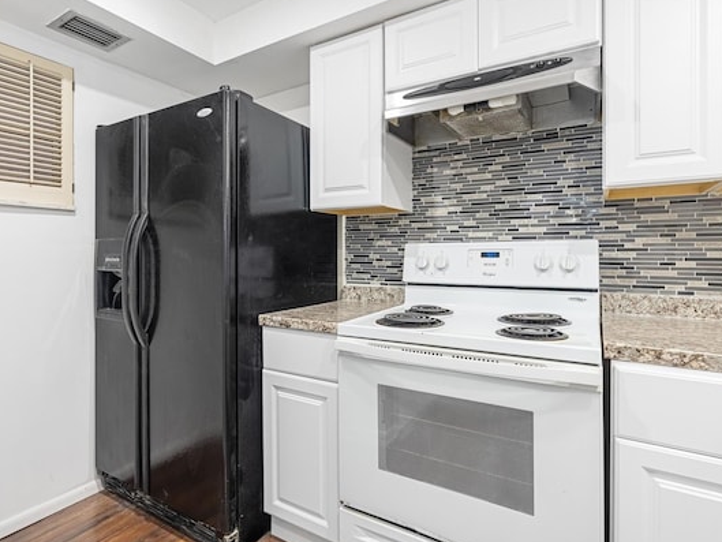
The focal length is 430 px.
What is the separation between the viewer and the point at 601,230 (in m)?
1.71

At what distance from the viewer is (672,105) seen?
4.39ft

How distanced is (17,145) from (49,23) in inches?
20.5

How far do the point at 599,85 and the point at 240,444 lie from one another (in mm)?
1804

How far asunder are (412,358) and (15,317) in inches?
66.8

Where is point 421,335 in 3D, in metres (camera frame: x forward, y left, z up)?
(1.32, -0.18, -0.20)

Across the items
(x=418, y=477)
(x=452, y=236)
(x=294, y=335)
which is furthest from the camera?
(x=452, y=236)

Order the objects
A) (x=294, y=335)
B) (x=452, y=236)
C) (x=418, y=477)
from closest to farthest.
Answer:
(x=418, y=477), (x=294, y=335), (x=452, y=236)

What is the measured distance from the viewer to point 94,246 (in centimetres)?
206

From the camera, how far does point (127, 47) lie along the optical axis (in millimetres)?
1970

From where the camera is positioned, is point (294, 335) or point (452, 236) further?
point (452, 236)

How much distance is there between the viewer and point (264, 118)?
5.78 feet

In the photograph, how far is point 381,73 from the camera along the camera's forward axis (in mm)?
1791

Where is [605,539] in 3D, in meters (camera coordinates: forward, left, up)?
(1.16, -0.64, -0.71)

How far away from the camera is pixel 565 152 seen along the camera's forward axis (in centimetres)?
177

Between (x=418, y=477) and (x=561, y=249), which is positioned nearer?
(x=418, y=477)

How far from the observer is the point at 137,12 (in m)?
1.78

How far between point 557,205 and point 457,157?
0.49 meters

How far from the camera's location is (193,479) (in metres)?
1.68

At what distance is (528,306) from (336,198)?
92 centimetres

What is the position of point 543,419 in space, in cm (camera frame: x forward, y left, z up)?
(117, -48, -40)

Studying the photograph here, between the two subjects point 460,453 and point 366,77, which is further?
point 366,77

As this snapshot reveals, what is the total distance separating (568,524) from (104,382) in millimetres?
1963
